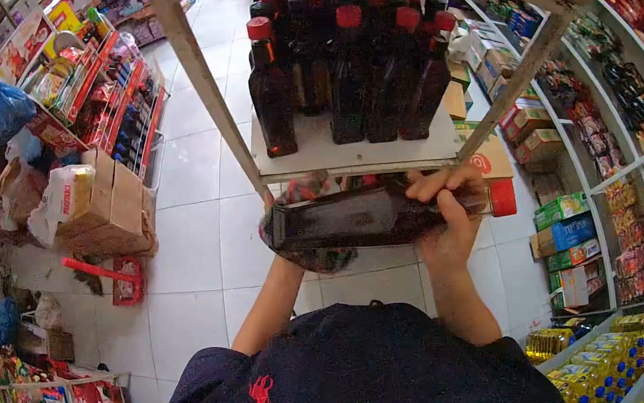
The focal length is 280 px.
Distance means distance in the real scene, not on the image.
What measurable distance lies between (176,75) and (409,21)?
2372 mm

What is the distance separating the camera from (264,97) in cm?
39.7

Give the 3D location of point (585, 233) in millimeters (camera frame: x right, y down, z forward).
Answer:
(1419, 149, 961)

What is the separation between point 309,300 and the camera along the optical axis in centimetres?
121.1

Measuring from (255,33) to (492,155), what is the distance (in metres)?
0.749

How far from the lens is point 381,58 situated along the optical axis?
0.356 meters

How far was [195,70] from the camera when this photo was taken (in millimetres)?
243

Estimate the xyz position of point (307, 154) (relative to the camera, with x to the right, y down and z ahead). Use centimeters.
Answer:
(-2.7, -8.9, 52.0)

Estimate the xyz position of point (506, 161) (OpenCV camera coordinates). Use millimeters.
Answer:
(577, -131, 717)

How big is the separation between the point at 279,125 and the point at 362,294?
103.0 cm

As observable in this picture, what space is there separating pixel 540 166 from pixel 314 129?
152.1cm

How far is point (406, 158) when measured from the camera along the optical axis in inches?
20.87

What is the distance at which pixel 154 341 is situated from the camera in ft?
3.783

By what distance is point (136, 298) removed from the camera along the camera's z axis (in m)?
1.204

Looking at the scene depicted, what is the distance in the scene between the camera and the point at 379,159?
1.717ft

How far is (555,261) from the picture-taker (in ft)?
3.585
